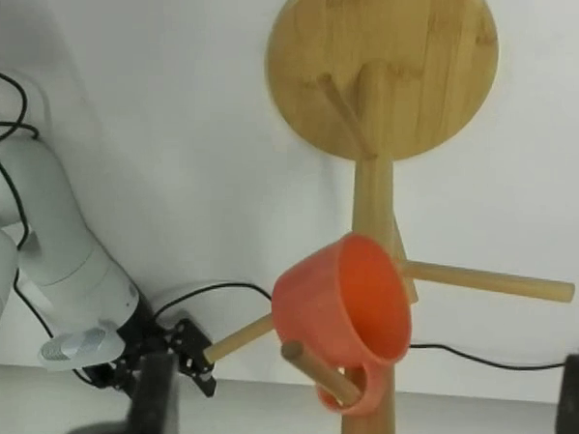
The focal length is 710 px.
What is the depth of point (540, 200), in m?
0.570
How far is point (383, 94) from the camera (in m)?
0.498
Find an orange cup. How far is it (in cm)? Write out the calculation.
Pixel: (338, 295)
Edges: (308, 257), (386, 374)
Size in the image = √((386 − 308)² + (374 − 257)²) = 141 px
True size ≈ 5.6 cm
Depth = focal length × true size ÷ size in the image = 710 × 5.6 ÷ 141 = 28.2 cm
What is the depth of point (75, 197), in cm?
62.8
